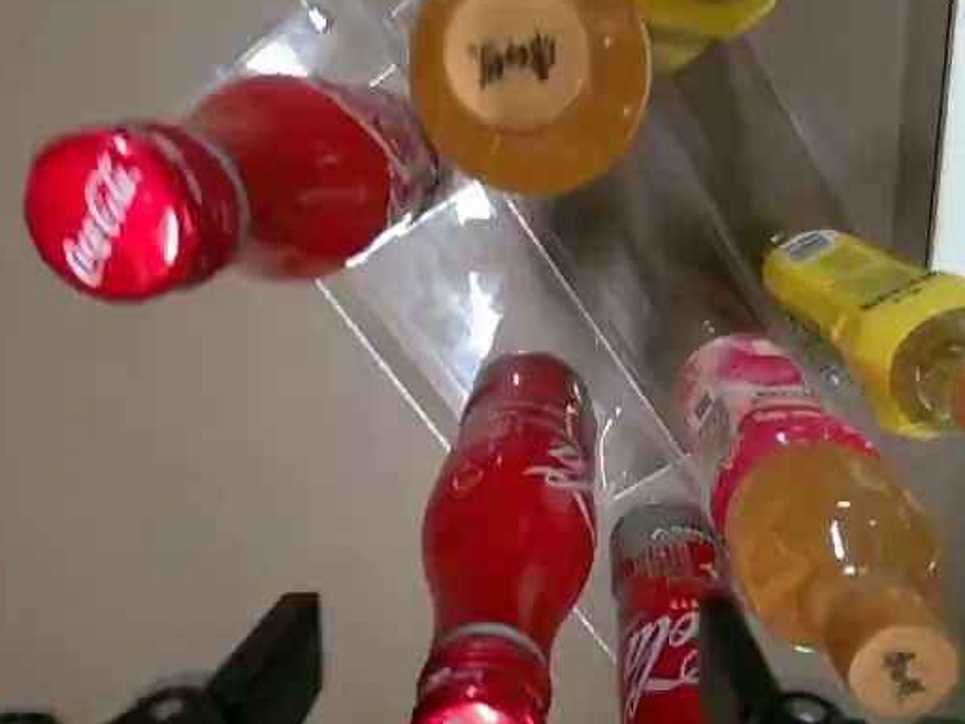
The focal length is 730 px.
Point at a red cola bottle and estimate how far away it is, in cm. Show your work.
Position in the image: (507, 521)
Edges: (424, 568), (584, 577)
Apparent size = √((584 − 424)² + (577 − 568)²) = 160 px
Actual size ≈ 4.3 cm
Depth = focal length × actual size / apparent size = 730 × 4.3 / 160 = 19.6 cm
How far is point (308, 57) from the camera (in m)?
0.28
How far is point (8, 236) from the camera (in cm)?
45.0
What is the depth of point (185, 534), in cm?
51.6
